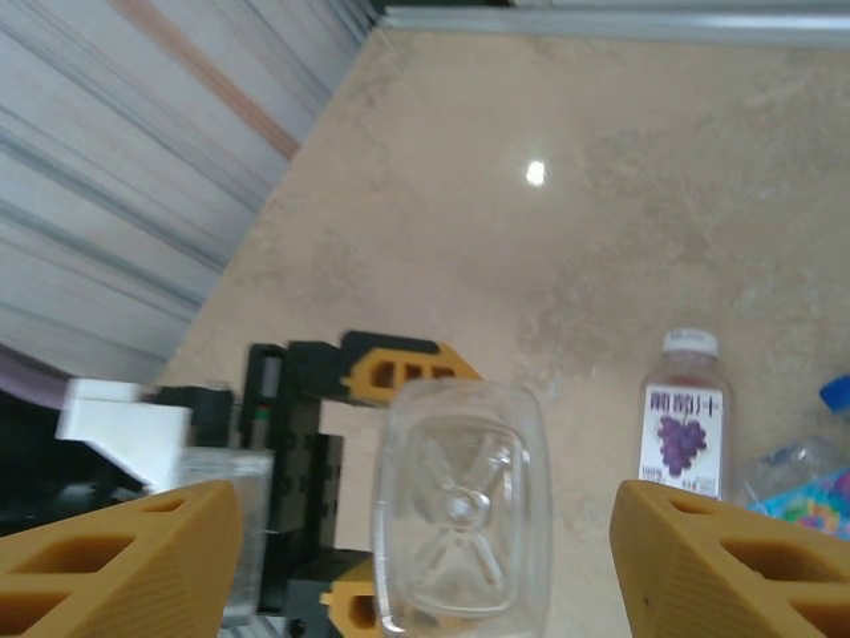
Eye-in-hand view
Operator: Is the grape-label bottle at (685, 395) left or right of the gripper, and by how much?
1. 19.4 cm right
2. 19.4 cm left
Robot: 1
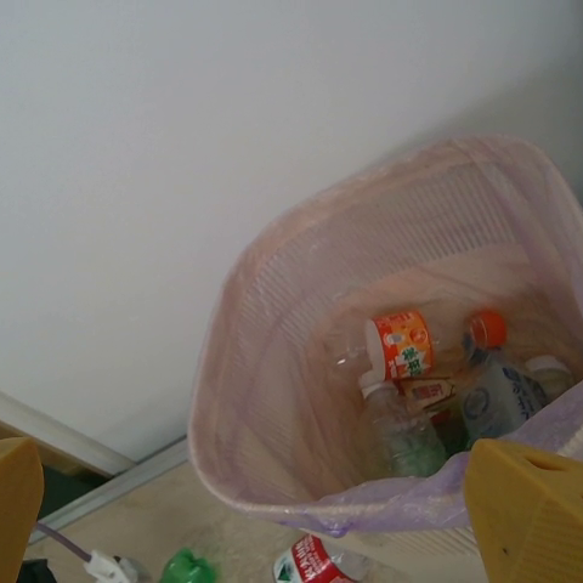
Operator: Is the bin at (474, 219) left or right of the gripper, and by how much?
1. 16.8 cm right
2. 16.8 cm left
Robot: 1
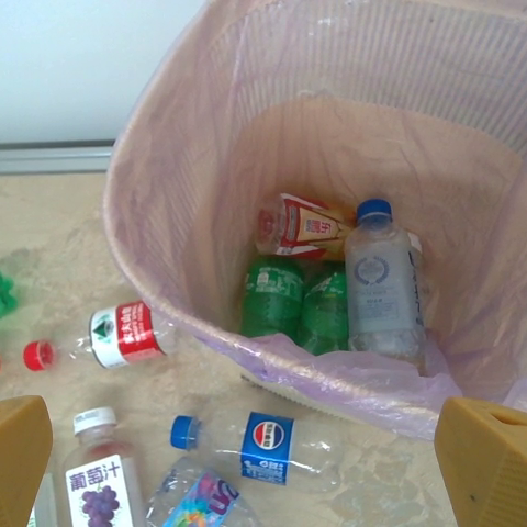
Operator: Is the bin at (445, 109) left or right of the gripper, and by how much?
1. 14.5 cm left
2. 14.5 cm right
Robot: 2
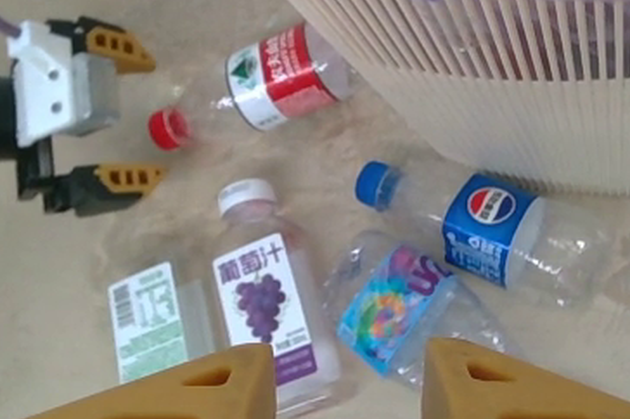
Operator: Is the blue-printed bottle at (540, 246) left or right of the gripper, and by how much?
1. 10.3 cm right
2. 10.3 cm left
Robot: 1
